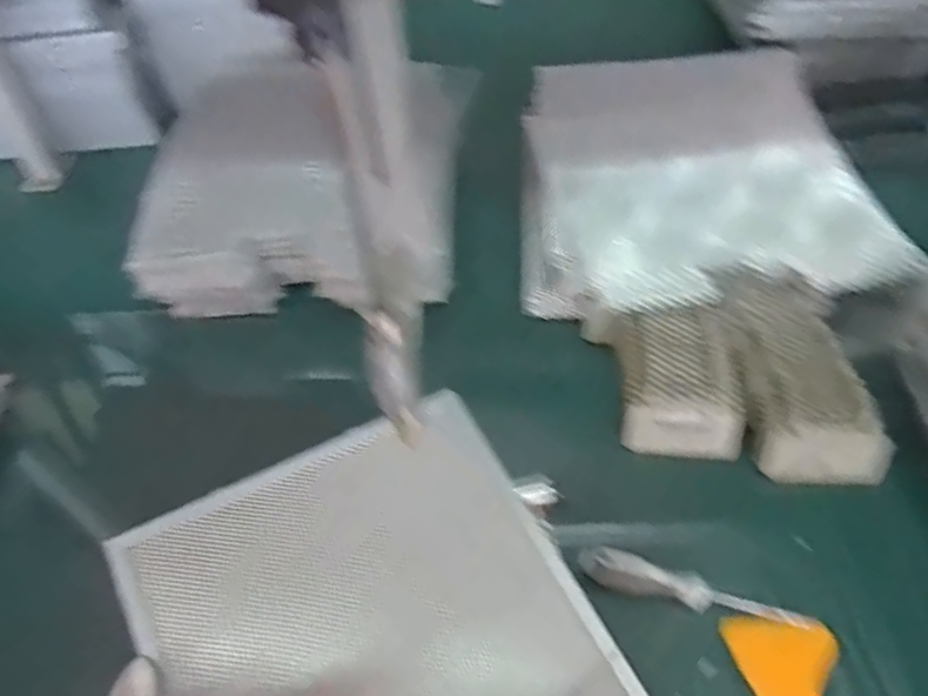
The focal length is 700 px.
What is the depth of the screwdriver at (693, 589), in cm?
50.7
